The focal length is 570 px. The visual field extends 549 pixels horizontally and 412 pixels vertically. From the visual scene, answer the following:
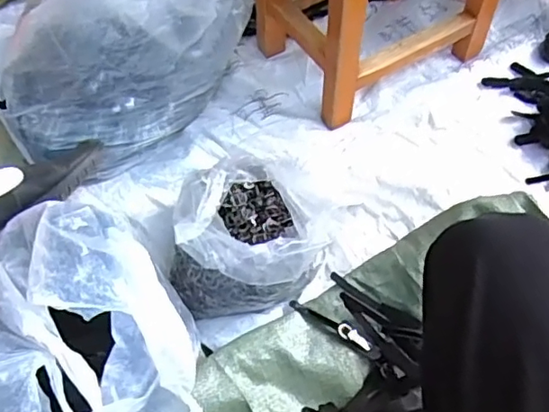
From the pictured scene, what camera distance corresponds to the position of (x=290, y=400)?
671 mm

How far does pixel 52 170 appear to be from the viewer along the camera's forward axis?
2.406 ft

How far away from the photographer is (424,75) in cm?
94.6

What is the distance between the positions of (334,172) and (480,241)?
0.454 m

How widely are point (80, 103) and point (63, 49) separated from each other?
72mm

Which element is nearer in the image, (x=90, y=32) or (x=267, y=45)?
(x=90, y=32)

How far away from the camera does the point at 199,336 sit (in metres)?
0.705

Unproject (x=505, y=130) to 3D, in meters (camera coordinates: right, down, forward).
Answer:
(0.351, -0.114, 0.874)

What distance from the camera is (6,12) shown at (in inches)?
40.61

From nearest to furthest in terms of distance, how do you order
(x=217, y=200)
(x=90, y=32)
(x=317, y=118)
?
1. (x=217, y=200)
2. (x=90, y=32)
3. (x=317, y=118)

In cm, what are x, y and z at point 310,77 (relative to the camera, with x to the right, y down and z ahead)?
(5.9, -21.1, 94.6)

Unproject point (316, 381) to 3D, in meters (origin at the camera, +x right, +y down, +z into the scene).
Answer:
(0.049, 0.208, 0.679)

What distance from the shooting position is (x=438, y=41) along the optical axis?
892mm

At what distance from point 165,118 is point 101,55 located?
0.424ft

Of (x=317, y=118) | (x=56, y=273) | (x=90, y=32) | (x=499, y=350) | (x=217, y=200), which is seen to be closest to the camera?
(x=499, y=350)

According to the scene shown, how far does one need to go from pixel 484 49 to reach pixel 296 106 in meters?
0.347

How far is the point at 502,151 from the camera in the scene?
2.822 feet

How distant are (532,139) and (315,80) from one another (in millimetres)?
345

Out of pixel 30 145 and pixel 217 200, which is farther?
pixel 30 145

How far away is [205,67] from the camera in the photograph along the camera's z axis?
84.0 cm

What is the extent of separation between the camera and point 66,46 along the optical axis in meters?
0.764

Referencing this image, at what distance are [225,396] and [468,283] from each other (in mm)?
360

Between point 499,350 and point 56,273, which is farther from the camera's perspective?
point 56,273
